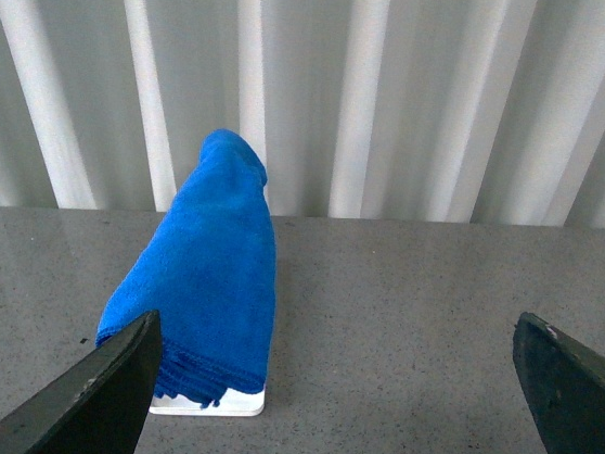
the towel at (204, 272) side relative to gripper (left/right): left
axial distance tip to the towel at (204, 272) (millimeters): 187
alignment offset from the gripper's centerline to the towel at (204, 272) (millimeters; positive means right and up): -75, -112
